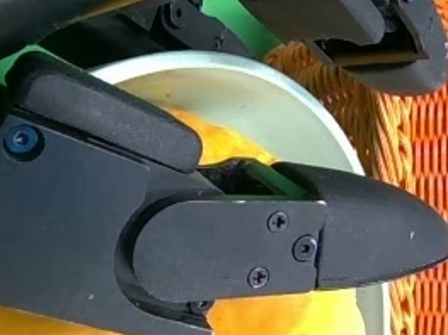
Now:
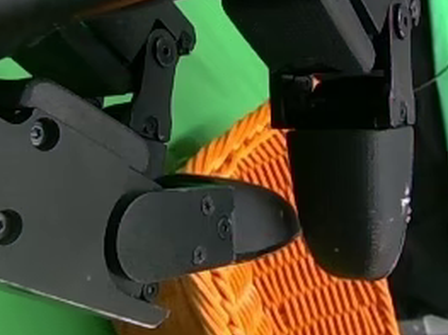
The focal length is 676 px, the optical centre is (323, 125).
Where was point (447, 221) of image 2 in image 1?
out of view
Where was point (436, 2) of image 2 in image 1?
out of view
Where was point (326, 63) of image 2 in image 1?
moved
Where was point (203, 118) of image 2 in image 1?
hidden
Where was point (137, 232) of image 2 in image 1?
on the gripper
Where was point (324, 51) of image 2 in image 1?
moved
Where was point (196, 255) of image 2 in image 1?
on the gripper
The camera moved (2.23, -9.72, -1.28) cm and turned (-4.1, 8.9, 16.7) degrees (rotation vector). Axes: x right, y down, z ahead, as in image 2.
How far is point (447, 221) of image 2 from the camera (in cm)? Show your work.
Same point in image 1: out of view, so can't triangulate
Depth by eye ≈ 93.6 cm
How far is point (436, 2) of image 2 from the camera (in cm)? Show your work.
Same point in image 1: out of view, so can't triangulate
Depth by eye ≈ 84.1 cm
